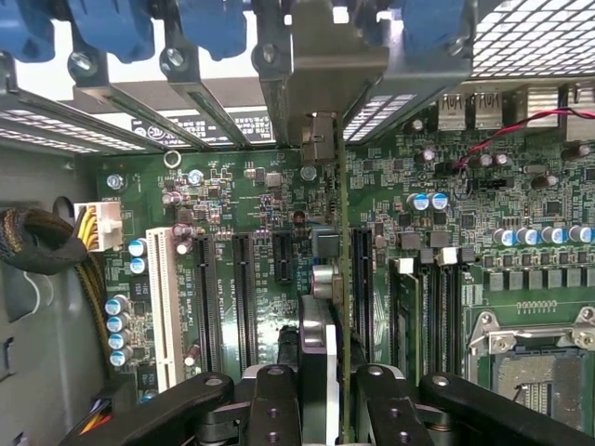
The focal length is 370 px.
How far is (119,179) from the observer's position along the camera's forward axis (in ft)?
0.615

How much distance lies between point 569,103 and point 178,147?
180mm

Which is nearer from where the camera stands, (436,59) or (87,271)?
(436,59)

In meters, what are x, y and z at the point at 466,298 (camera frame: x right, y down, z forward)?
(0.091, 0.038, 0.196)

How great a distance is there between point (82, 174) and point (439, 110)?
0.179m

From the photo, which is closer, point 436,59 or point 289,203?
point 436,59

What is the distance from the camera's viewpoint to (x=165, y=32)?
76 millimetres

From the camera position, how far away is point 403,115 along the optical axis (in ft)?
0.407

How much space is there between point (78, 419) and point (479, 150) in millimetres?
236

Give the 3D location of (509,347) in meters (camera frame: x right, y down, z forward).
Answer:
(0.114, 0.064, 0.194)

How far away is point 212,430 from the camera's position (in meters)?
0.088

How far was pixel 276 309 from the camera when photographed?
19.5 cm

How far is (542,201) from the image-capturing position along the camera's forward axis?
0.630ft

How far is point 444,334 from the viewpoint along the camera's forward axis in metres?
0.195

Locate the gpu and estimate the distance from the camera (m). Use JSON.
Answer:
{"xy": [321, 372], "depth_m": 0.104}

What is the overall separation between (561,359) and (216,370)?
0.614 ft

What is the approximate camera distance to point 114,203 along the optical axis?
0.182 m

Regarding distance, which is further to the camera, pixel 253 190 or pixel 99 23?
pixel 253 190
